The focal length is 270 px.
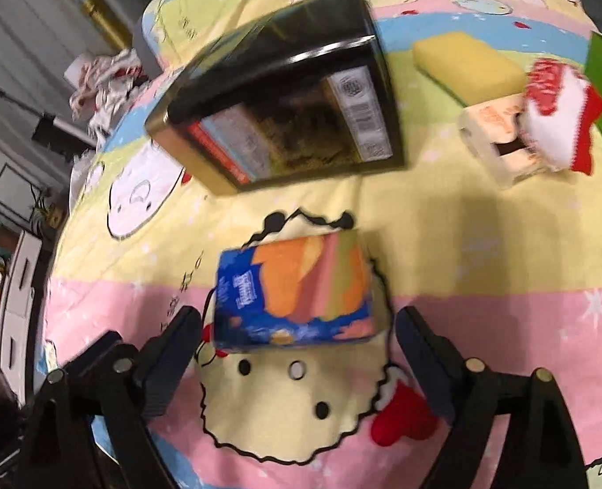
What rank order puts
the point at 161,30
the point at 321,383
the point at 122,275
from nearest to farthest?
the point at 321,383 → the point at 122,275 → the point at 161,30

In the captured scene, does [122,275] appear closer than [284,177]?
No

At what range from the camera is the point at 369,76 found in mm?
94

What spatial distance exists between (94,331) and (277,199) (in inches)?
9.32

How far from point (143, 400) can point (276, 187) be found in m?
0.15

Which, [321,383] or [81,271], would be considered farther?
[81,271]

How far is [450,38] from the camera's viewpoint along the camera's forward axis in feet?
0.51

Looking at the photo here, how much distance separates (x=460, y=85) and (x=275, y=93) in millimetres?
135

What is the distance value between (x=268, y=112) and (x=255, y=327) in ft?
0.33

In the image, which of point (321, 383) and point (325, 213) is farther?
point (325, 213)

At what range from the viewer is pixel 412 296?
4.97 inches

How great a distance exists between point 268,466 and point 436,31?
41.2 centimetres

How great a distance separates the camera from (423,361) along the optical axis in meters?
0.08

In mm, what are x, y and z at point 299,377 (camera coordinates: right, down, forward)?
(-1, 69, 128)

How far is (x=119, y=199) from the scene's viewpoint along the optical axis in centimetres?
29.7

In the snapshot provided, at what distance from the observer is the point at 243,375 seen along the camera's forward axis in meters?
0.14

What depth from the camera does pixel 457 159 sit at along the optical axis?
0.478ft

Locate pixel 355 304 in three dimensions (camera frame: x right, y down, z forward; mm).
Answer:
(21, 23, 102)

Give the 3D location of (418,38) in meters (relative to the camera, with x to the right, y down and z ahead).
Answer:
(0.129, -0.227, 0.213)

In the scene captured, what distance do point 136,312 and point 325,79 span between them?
0.736 feet

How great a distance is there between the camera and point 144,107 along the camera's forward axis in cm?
41.2

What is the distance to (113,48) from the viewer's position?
2.379 feet

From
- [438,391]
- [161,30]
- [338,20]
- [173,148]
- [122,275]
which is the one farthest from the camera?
[161,30]
